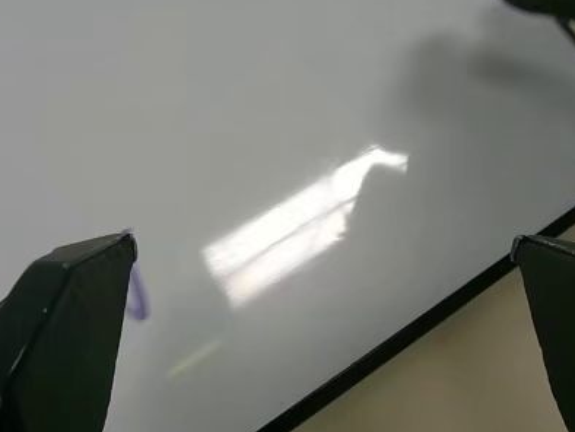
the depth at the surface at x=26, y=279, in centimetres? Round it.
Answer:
Around 7 centimetres
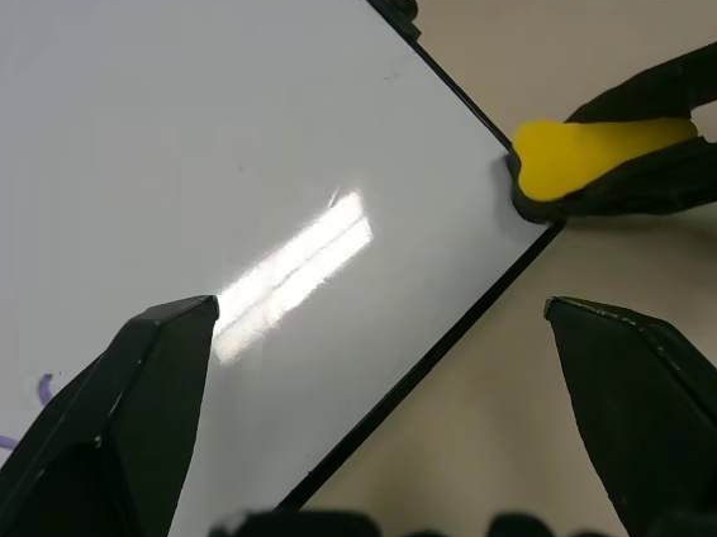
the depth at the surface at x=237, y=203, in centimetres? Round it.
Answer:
Around 16 centimetres
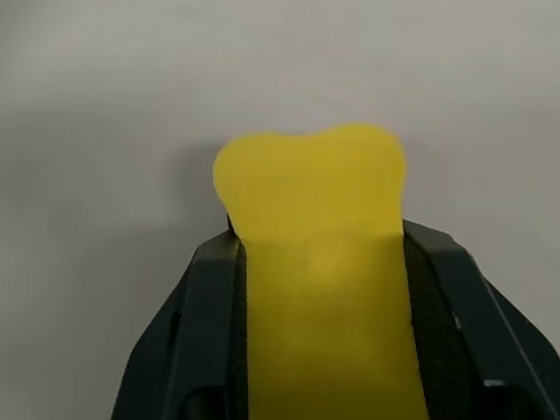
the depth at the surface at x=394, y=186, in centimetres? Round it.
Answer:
Around 9 centimetres
